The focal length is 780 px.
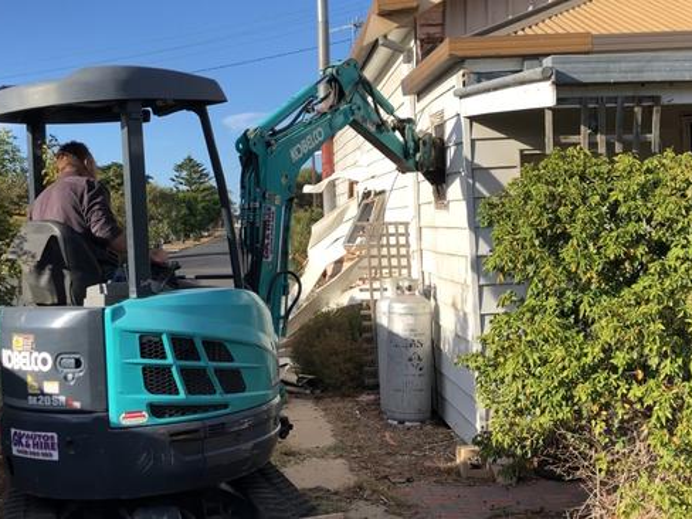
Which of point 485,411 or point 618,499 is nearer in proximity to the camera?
point 618,499

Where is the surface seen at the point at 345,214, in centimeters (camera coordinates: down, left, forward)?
(-76, 1, 1337)

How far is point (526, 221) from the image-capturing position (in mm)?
4442

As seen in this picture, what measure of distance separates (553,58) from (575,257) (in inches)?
62.5

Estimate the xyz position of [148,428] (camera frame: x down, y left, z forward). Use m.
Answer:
(0.72, 0.84, 3.31)

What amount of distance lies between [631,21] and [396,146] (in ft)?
7.64

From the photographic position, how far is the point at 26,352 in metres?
3.37

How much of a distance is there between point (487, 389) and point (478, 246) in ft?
5.46

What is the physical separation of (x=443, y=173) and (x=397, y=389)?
2.10 m

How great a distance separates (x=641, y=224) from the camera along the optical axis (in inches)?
162

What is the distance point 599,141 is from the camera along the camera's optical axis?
5.37m

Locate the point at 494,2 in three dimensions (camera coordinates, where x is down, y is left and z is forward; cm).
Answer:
(-259, -149, 786)

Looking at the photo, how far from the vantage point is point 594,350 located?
4.08 m

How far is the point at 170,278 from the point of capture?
4.14 m

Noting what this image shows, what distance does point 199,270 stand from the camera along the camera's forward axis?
6.79 meters

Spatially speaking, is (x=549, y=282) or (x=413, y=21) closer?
(x=549, y=282)

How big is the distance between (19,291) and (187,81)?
4.89ft

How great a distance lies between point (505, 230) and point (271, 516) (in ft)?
6.89

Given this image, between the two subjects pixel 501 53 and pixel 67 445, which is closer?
pixel 67 445

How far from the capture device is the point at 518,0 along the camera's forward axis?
7886 mm

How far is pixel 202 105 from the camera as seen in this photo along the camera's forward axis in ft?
12.9

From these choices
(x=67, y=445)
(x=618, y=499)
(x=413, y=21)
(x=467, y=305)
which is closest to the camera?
(x=67, y=445)

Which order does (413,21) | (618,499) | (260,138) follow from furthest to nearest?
1. (413,21)
2. (260,138)
3. (618,499)
